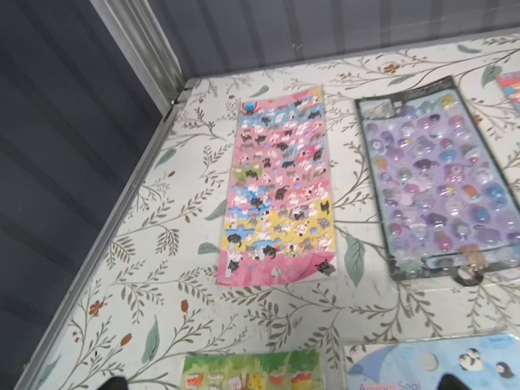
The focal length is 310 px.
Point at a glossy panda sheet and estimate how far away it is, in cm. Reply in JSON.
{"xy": [278, 231], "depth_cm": 25.8}
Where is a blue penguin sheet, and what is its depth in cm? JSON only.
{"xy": [395, 372], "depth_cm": 18.1}
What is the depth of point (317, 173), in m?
0.279
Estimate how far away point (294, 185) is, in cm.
28.2
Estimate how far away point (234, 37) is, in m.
0.433
